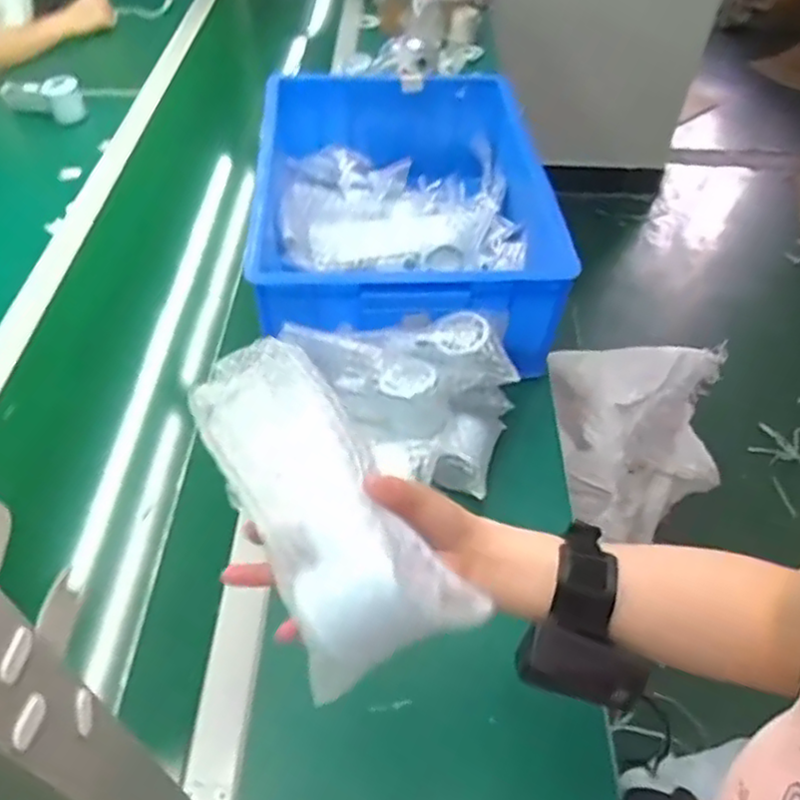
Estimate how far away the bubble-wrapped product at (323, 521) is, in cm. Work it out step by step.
Edge pixels: (242, 348), (402, 649)
Real size ≈ 18.6 cm
Apparent size = √((402 - 242)² + (649 - 348)²) = 341 px
Focal length ≈ 690 px
Depth = focal length · real size / apparent size = 690 · 18.6 / 341 = 37.6 cm
